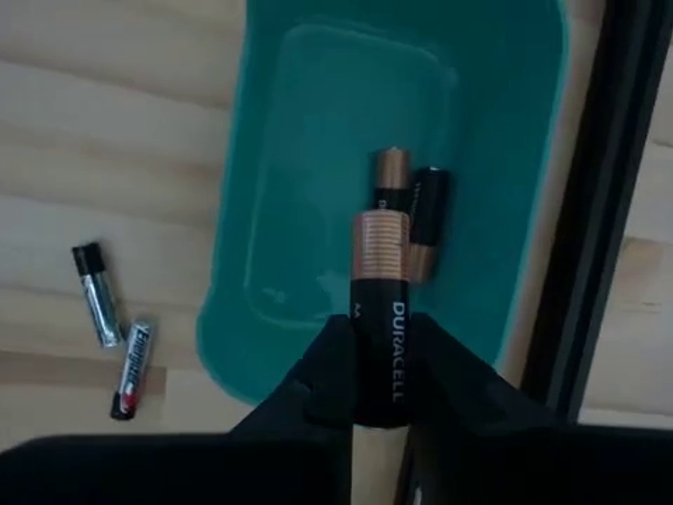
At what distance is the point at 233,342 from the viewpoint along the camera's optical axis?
0.165 m

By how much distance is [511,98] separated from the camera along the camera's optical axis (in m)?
0.172

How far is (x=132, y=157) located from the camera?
0.186m

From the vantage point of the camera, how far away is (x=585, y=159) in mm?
213

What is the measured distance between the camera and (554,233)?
0.223 m

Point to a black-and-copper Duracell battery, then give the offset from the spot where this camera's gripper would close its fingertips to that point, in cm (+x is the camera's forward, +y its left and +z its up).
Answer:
(380,303), offset (-1.0, -0.1, 0.8)

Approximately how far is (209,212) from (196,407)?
0.290 ft

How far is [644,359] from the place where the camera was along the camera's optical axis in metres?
0.244

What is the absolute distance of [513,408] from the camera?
6.3 centimetres

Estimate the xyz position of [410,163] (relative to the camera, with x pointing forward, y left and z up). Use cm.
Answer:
(19.4, -3.1, 3.8)

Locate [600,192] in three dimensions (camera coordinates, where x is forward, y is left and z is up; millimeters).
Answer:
(206, -118, 27)

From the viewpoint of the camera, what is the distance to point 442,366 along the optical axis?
7.7 centimetres

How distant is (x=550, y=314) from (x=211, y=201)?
0.166m

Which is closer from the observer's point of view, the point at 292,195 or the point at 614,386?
the point at 292,195

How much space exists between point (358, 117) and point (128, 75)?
0.312ft

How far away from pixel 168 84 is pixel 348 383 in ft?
0.526

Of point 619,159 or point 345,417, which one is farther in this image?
point 619,159

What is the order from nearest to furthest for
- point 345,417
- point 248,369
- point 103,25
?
1. point 345,417
2. point 248,369
3. point 103,25
